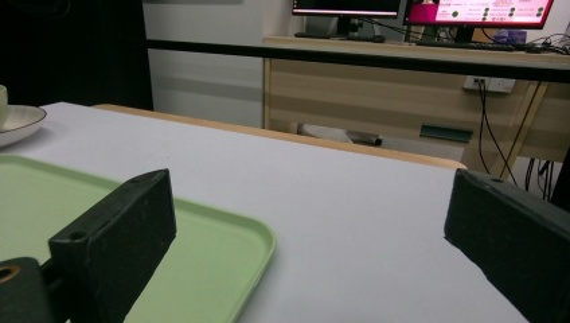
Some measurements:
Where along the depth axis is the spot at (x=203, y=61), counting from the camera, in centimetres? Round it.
It's roughly 154 cm from the lens.

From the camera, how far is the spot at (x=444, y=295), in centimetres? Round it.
I'd say 20 cm.

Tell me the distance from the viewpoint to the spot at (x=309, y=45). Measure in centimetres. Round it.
131 cm from the camera.

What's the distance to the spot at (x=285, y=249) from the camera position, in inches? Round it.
It's roughly 9 in from the lens.

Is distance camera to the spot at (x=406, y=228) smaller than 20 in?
yes

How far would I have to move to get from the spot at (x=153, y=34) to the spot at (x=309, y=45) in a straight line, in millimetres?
Best guess: 859 mm.

